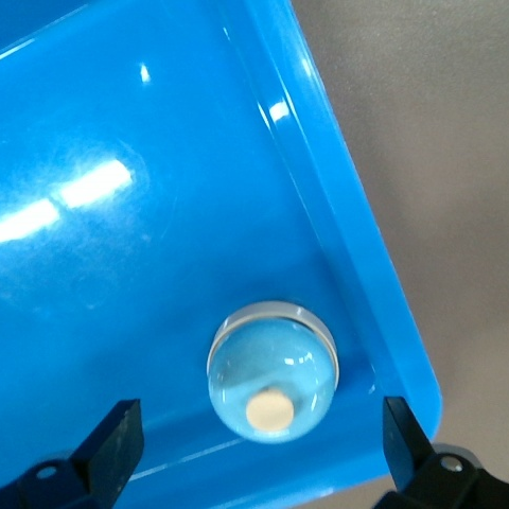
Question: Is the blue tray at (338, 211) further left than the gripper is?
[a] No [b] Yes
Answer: [a]

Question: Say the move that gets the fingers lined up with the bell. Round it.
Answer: Right: 0 cm and up: 1 cm

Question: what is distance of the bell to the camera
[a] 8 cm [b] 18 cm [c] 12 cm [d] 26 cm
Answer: [b]

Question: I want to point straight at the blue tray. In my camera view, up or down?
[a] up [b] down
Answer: [a]

